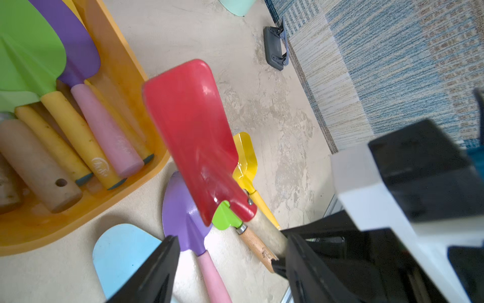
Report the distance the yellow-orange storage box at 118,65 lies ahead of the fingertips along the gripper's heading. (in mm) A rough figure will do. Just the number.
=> 152
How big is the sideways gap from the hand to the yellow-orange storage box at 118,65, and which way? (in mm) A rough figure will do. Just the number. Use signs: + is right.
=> -133
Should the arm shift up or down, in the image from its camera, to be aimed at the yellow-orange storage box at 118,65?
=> up
